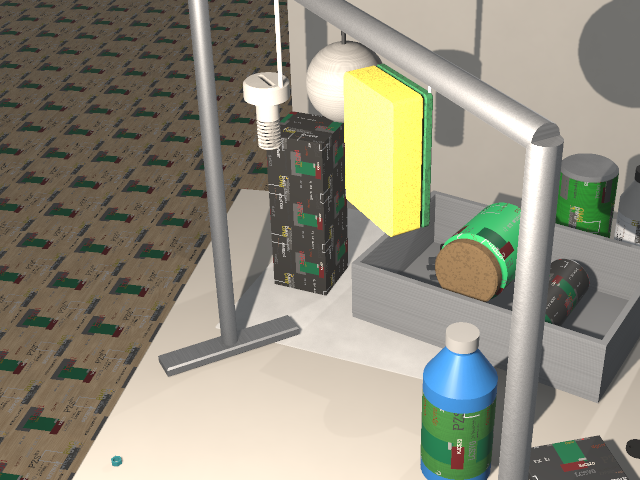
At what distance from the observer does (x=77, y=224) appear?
320.8cm

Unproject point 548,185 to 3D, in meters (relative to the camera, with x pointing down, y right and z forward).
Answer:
(-0.028, 0.117, 0.523)

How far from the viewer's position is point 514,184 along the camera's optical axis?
1786 millimetres

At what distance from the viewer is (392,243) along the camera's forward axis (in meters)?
1.23

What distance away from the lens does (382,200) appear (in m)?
0.64

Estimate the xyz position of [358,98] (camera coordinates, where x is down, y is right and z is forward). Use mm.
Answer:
(-88, 24, 633)

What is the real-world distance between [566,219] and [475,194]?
52.0 cm

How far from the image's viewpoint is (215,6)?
16.280 ft

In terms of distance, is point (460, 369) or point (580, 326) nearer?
point (460, 369)

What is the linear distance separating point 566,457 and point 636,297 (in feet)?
0.73

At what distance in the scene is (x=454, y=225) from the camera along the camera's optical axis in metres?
1.31

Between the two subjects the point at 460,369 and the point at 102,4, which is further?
the point at 102,4

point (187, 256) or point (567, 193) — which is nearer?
point (567, 193)

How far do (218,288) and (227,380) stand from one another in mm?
101

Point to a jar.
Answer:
(481, 254)

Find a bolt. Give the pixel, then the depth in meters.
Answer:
[267,105], 0.821 meters

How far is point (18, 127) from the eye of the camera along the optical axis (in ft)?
12.59

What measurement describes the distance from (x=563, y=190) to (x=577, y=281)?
15.6cm

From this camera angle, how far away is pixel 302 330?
1.19 m
